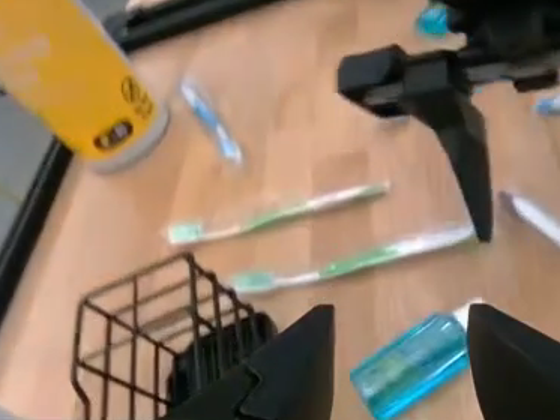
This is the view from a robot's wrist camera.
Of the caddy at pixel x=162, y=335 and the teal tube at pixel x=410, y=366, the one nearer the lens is the teal tube.
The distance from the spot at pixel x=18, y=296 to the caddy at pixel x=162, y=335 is 181 mm.
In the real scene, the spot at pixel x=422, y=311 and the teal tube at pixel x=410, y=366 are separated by 47 mm, point to point.
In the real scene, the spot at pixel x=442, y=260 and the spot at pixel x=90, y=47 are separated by 362 mm, point to point.
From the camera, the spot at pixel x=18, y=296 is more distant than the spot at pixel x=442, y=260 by 170 mm.
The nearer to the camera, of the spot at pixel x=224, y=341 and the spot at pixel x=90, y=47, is the spot at pixel x=224, y=341.
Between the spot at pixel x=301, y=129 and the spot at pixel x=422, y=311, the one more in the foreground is the spot at pixel x=422, y=311.
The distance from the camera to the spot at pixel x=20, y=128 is 2771 mm.
